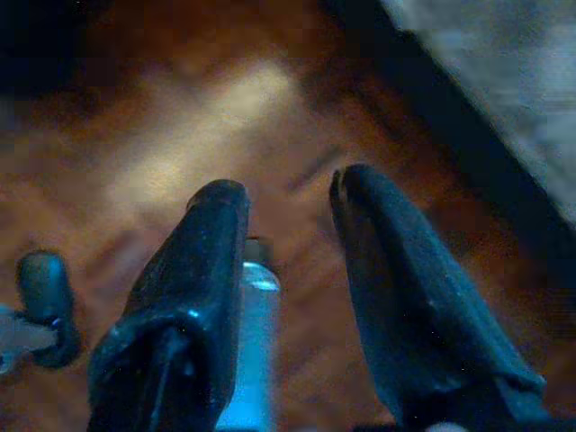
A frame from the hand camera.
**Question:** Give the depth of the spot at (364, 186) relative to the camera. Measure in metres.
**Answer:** 0.082 metres.

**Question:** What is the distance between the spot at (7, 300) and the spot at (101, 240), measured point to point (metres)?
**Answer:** 0.197 metres.

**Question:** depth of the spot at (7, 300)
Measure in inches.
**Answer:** 25.2 inches.

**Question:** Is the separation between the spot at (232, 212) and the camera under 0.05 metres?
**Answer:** No.

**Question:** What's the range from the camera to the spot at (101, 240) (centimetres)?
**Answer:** 64.0 centimetres.

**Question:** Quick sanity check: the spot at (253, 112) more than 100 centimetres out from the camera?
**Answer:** No.

